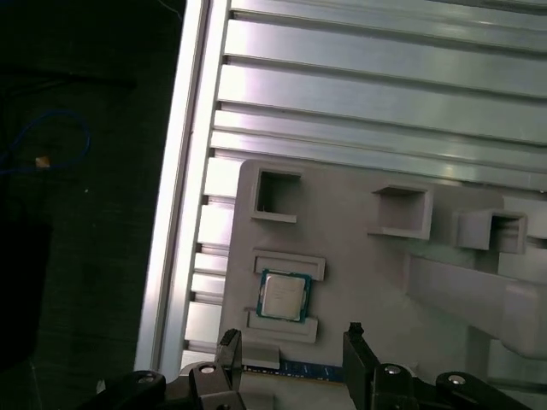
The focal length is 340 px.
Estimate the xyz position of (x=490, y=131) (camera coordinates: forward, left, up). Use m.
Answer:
(0.286, -0.186, 0.067)

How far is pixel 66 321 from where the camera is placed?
1.122m

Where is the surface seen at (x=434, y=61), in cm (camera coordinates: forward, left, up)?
(28.8, -13.9, 12.7)

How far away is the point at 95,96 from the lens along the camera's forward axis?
3.794 feet

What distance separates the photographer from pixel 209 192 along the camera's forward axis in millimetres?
284

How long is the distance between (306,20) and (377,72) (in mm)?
76

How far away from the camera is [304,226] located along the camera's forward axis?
10.82 inches

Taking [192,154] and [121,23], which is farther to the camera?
[121,23]

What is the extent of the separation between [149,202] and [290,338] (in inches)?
38.68

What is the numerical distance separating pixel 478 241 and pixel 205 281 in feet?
0.690

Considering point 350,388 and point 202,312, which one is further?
point 202,312

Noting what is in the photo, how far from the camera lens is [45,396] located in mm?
1122

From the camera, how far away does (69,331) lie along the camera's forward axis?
44.16 inches

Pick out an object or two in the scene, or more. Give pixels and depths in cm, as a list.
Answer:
- grey holder (359, 266): 27.3 cm

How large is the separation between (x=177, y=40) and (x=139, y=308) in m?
0.922

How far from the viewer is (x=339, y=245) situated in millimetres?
274

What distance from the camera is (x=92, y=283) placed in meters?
1.125
